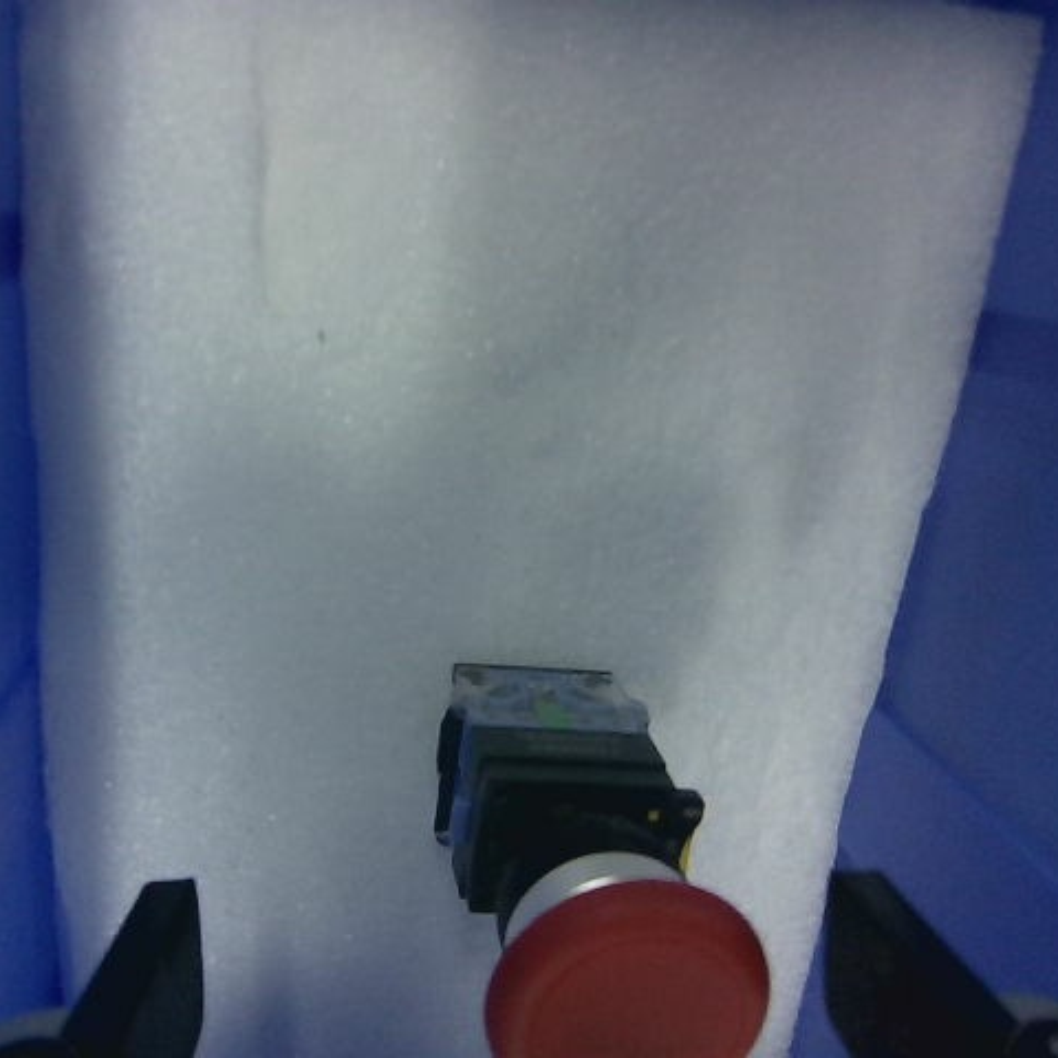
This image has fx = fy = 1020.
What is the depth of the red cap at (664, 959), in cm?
13.4
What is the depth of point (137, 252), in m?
0.172
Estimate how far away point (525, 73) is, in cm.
17.1
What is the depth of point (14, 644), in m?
0.183
